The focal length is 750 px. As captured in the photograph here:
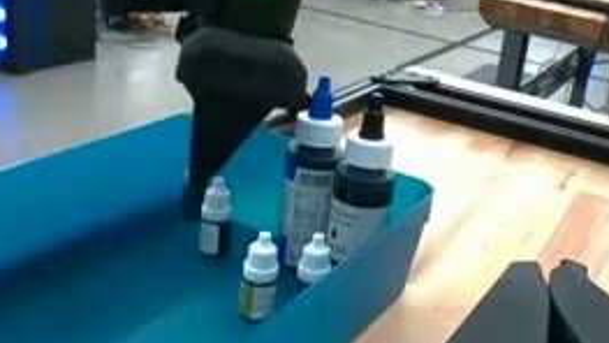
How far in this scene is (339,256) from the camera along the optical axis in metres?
0.444

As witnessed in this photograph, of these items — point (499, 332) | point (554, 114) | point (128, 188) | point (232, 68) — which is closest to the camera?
point (499, 332)

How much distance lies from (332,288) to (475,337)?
0.292 m

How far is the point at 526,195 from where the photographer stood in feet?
2.043

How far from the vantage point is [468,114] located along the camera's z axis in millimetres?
783

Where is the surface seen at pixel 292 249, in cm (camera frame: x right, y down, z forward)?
(-0.5, 4.6, 46.1)

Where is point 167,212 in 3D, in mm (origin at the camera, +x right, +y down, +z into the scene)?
(-86, 27, 531)

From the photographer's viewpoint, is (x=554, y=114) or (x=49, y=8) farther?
(x=49, y=8)

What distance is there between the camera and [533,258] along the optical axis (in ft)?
1.697

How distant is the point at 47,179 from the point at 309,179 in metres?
0.139

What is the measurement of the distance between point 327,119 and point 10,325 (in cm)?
19.1

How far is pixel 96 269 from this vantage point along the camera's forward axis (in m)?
0.461

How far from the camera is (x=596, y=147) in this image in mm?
720

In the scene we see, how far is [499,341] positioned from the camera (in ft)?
0.245

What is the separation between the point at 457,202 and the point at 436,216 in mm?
40

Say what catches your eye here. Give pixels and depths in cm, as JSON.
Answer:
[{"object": "tray", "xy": [17, 330], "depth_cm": 40.7}]

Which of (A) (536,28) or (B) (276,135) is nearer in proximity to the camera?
(B) (276,135)

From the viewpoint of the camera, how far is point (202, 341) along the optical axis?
0.407 metres
